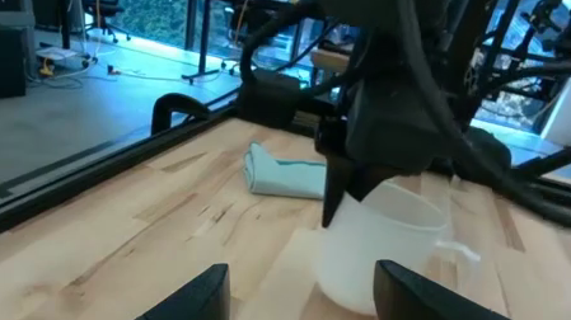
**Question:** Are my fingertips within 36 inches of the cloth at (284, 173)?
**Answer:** yes

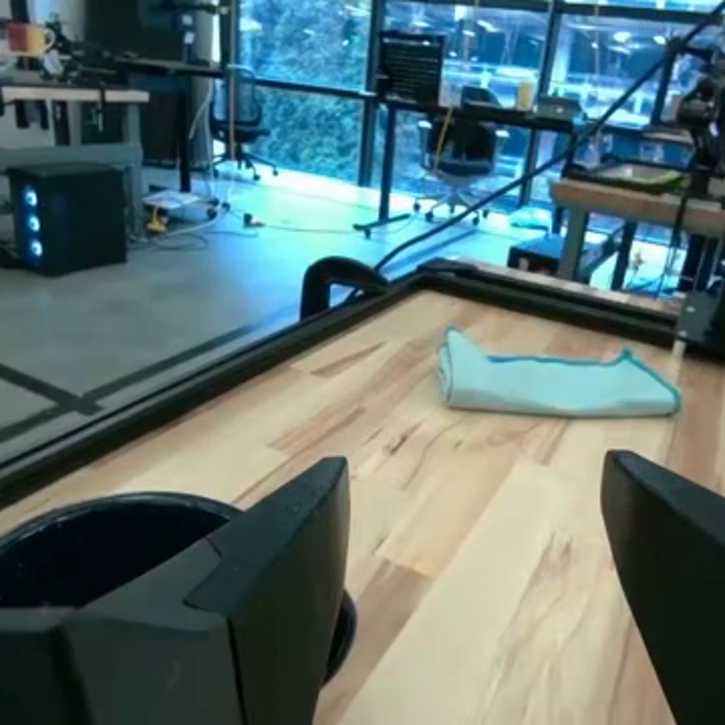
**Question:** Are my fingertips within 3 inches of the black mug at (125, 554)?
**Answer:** no

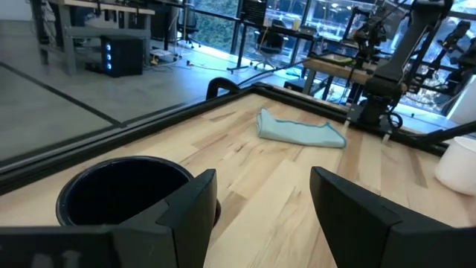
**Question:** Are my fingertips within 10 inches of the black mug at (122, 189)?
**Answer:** yes

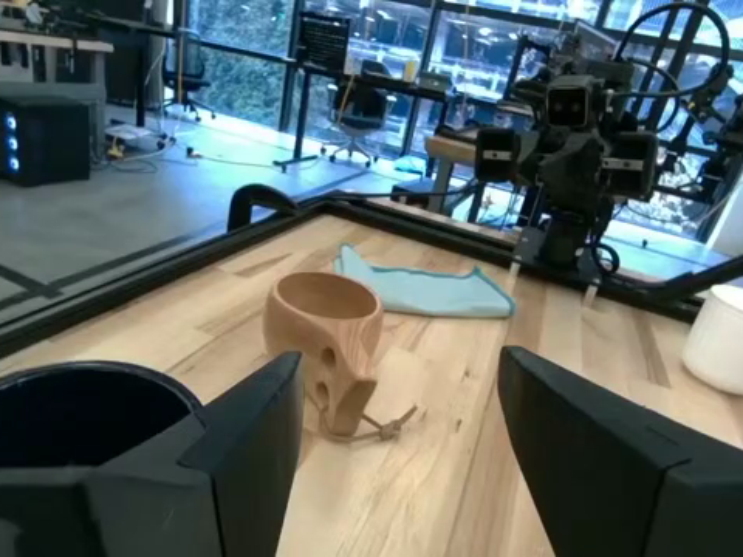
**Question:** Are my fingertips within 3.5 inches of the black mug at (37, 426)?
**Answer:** no

